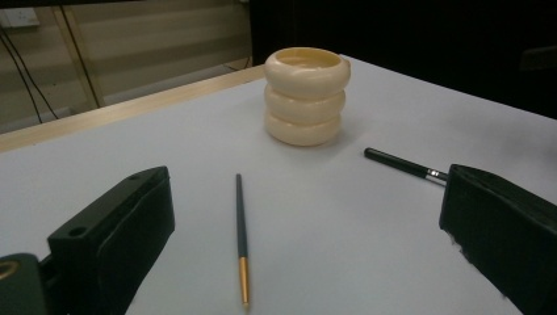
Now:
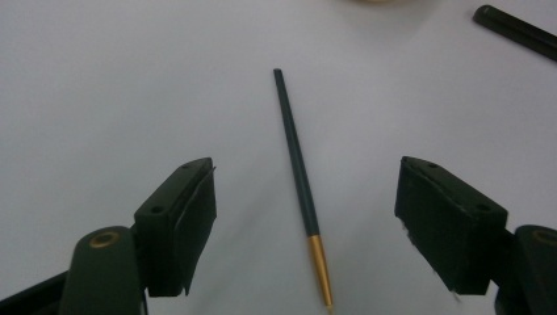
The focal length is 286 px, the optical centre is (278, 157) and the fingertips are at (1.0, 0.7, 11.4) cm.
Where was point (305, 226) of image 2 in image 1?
[238, 252]
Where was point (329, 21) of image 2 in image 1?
[275, 154]
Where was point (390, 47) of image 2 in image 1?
[312, 167]
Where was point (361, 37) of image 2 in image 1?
[294, 162]
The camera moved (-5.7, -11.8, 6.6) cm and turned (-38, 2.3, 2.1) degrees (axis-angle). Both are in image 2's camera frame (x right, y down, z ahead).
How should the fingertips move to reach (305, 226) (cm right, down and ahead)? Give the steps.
In image 1: (238, 252)
Lens distortion: small
Without the rotation = (238, 252) rotated by (38, -2.3, -2.1) degrees = (225, 57)
Disparity in y = 57 - 226 = -169 px
Pixels from centre = 57 - 157 = -100 px
Depth = (focal length * move down - pixels from centre * move ahead) / disparity = (286 * (-11.8) - (-100) * 6.6) / (-169) = (-3374.8 - (-660)) / (-169) = -2714.8 / (-169) = 16.1 cm
Right of the camera = (x - centre x) * depth / focal length = (305 - 278) * 16.1 / 286 = 1.5 cm
Down from the camera = (y - centre y) * depth / focal length = (226 - 157) * 16.1 / 286 = 3.9 cm
From the fingertips = (right, down, depth) - fingertips = (1.5, 3.9, 16.1) - (1.0, 0.7, 11.4) = (0.5, 3.2, 4.7) cm
Would closing now pinch that exact spot? no
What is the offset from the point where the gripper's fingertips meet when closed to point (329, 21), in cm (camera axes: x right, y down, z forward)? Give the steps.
In image 1: (275, 154)
Lens distortion: small
Without the rotation = (275, 154) rotated by (38, -2.3, -2.1) degrees = (256, -71)
Disparity in y = -71 - 21 = -92 px
Pixels from centre = -71 - 157 = -228 px
Depth = (focal length * move down - pixels from centre * move ahead) / disparity = (286 * (-11.8) - (-228) * 6.6) / (-92) = (-3374.8 - (-1504.8)) / (-92) = -1870 / (-92) = 20.3 cm
Right of the camera = (x - centre x) * depth / focal length = (329 - 278) * 20.3 / 286 = 3.6 cm
Down from the camera = (y - centre y) * depth / focal length = (21 - 157) * 20.3 / 286 = -9.7 cm
From the fingertips = (right, down, depth) - fingertips = (3.6, -9.7, 20.3) - (1.0, 0.7, 11.4) = (2.6, -10.4, 8.9) cm
Would closing now pinch that exact spot? no
